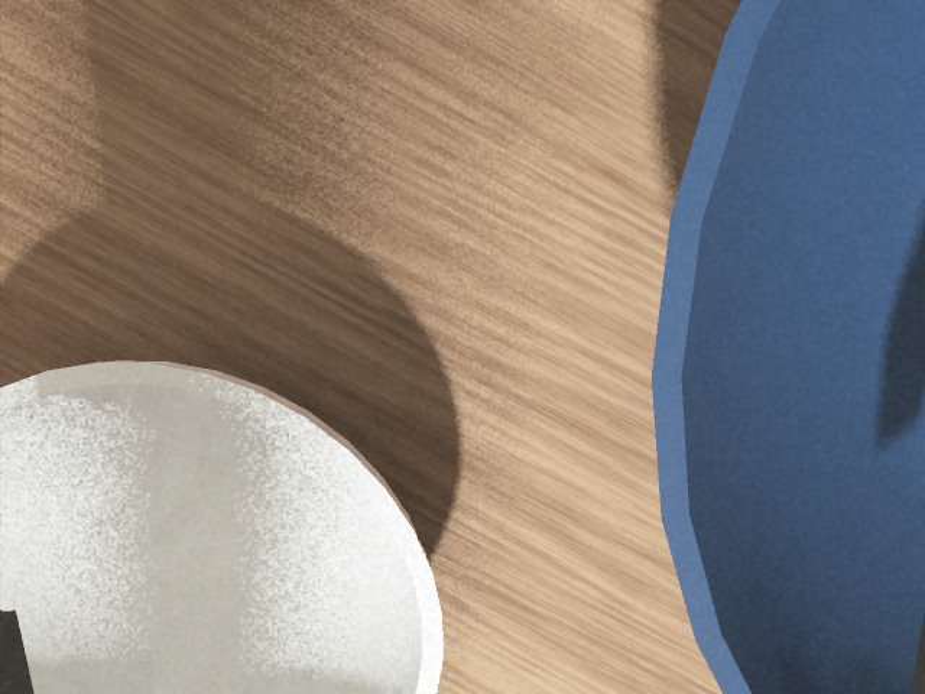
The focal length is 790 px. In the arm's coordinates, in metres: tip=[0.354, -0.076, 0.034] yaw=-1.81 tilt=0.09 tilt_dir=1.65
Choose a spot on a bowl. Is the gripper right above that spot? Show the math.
Bowl: at (203, 542)
Where the gripper would land: (487, 491)
Offset right in the picture ≈ -0.049 m
Offset up in the picture ≈ -0.008 m
Picture right, in the arm's axes = (cos(yaw), sin(yaw)) = (cos(-1.81), sin(-1.81)) = (-0.237, -0.972)
Picture up, in the arm's axes = (-sin(yaw), cos(yaw)) = (0.972, -0.237)
Move = offset right × picture right + offset up × picture up = -0.049 × (-0.237, -0.972) + (-0.008) × (0.972, -0.237) = (0.004, 0.050) m
Goal = tip + move = (0.354, -0.076) + (0.004, 0.050) = (0.358, -0.026) m
Length of the move = √(0.004² + 0.050²) = 0.050 m
Lined up (within 0.02 m)? 0.050 ≥ 0.02, so no
